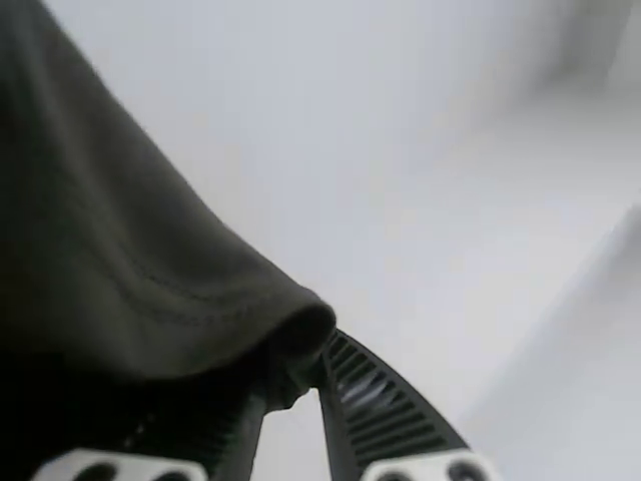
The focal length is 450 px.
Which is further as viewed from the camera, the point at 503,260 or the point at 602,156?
the point at 602,156

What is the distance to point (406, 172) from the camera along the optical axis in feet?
2.618

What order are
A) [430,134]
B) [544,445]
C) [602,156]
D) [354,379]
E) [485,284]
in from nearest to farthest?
[354,379] → [544,445] → [485,284] → [430,134] → [602,156]

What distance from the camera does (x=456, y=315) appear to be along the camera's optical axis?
66.4 cm

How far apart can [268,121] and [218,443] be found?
19.93 inches

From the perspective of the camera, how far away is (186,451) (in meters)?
0.079

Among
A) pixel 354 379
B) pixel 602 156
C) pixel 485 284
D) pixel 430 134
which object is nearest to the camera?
pixel 354 379

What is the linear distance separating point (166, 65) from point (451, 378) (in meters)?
0.507

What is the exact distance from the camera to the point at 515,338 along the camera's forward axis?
0.649m

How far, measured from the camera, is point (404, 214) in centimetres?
76.8

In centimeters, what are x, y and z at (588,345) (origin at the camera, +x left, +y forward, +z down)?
(-39.5, 69.4, 15.9)

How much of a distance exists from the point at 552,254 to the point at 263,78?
0.532 metres

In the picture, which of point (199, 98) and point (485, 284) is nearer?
point (199, 98)

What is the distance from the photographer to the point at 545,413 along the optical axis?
24.84 inches

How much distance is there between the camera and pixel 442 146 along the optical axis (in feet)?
2.728

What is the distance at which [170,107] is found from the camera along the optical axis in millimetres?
460

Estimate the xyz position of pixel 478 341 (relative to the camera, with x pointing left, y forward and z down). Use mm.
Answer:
(-210, 642, 142)

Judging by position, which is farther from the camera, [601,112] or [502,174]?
[601,112]

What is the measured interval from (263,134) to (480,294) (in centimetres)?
39.7

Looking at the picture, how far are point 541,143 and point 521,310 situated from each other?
0.388 meters

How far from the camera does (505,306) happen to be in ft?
2.222

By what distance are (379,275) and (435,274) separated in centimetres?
8.8

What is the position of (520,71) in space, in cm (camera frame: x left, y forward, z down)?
(-36.8, 87.8, -32.8)
